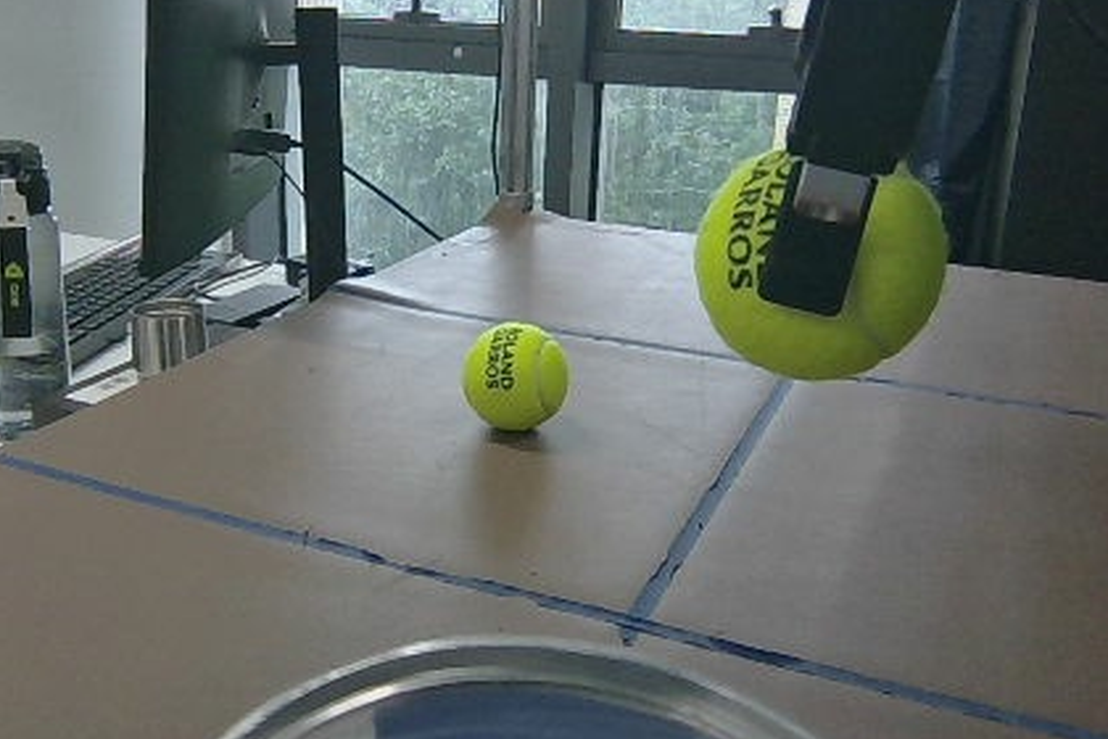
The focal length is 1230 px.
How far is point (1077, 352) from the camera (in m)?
0.98
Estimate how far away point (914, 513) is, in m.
0.69
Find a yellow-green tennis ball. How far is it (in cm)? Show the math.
Location: (518, 368)
Edges: (491, 424), (539, 327)
Span in the image = √((539 − 491)² + (424 − 327)²) = 108 px
True span ≈ 7.0 cm
Depth = focal length × true span / span in the image = 1230 × 7.0 / 108 = 79.7 cm
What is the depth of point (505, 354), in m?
0.78
